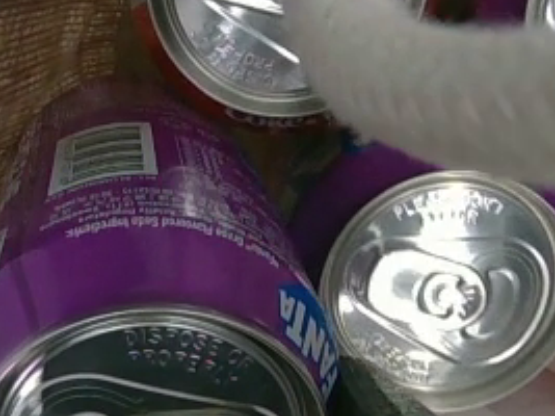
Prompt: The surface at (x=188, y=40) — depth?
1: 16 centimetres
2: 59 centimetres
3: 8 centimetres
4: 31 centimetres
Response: 1

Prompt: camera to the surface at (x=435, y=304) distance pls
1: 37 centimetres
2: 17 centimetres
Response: 2

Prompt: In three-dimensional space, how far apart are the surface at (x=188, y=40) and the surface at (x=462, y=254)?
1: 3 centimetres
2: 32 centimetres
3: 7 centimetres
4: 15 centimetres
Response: 3

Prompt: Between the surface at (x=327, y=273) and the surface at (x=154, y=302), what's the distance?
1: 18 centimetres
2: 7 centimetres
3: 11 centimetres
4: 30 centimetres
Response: 2

